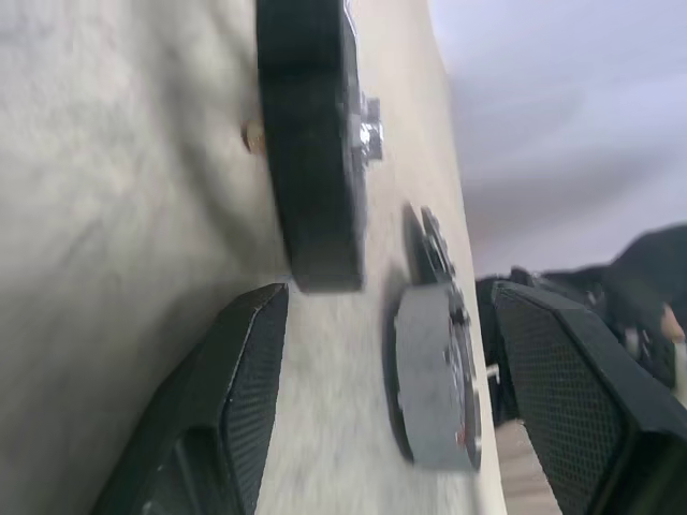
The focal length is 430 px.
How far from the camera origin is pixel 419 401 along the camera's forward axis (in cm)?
17.2

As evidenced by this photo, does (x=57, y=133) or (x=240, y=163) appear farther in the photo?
(x=240, y=163)

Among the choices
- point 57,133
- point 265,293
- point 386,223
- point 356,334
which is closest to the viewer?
point 57,133

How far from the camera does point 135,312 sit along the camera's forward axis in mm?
70

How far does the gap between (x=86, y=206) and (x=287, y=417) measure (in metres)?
0.065

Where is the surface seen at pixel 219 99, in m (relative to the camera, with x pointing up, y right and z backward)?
(0.036, -0.028, -0.095)

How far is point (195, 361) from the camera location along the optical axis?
67mm

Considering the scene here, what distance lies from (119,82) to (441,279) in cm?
22.2

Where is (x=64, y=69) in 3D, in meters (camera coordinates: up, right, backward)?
(0.029, -0.044, -0.065)

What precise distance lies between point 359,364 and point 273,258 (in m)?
0.065

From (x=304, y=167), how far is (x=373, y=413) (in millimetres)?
105

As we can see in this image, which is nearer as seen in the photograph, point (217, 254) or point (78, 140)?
point (78, 140)

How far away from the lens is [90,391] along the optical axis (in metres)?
0.061

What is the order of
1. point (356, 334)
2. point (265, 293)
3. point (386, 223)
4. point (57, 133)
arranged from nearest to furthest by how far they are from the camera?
point (57, 133) < point (265, 293) < point (356, 334) < point (386, 223)

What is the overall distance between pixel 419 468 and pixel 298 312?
0.422ft

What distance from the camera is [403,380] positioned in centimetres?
17.5

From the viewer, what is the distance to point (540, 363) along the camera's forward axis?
80 millimetres

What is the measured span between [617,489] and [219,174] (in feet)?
0.298

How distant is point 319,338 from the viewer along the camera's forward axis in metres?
0.127

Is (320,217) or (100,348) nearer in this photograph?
(100,348)

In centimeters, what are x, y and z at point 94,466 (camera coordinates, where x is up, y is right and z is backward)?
(-3.0, -3.6, -6.0)

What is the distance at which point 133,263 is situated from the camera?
7.1 cm

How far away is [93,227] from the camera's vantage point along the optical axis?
66 mm
